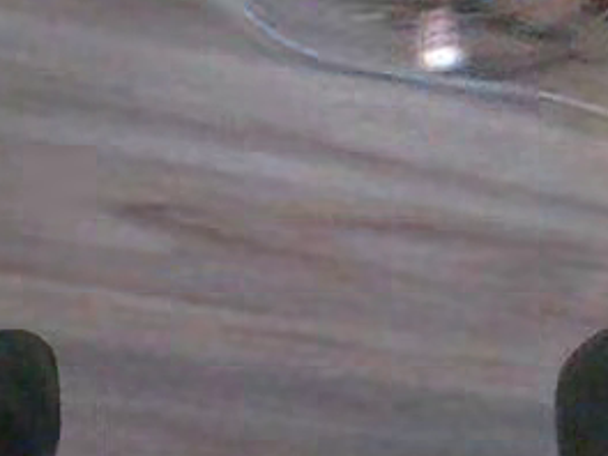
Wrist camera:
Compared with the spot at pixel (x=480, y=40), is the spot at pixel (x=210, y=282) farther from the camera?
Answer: no
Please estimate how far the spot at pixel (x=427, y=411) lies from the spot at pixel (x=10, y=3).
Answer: about 230 millimetres
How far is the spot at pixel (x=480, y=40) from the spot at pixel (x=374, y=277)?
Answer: about 278 millimetres
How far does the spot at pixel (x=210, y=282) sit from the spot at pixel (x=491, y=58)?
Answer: about 297 millimetres
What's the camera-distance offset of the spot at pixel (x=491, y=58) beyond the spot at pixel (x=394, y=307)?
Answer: about 231 millimetres
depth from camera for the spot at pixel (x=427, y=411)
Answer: about 227 millimetres
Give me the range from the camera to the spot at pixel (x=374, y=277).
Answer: about 272 millimetres
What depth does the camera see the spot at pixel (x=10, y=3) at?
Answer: about 354 millimetres
